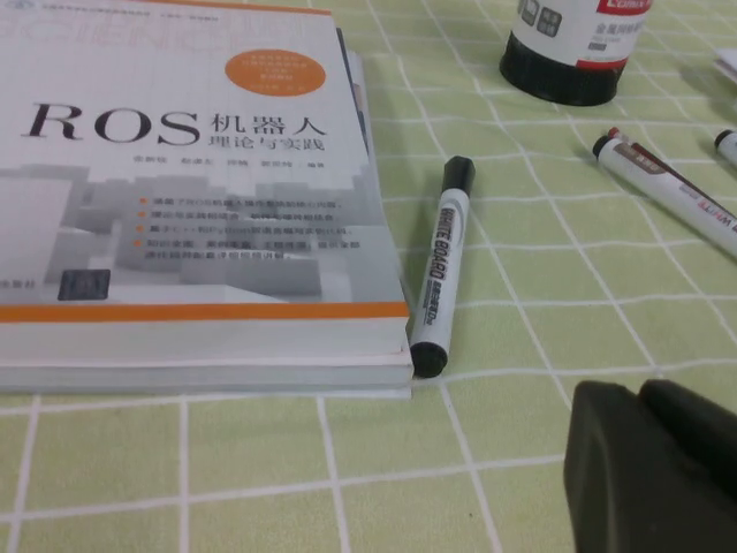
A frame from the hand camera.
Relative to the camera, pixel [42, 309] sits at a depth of 22.5 cm.
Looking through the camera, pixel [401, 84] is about 45.4 cm away.
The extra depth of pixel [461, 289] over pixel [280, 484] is 8.3 cm.
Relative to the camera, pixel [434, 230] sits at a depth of 32.4 cm.
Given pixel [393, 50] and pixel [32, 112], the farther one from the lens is pixel [393, 50].
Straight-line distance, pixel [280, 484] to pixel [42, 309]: 9.6 cm.
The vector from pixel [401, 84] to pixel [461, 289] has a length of 19.3 cm.
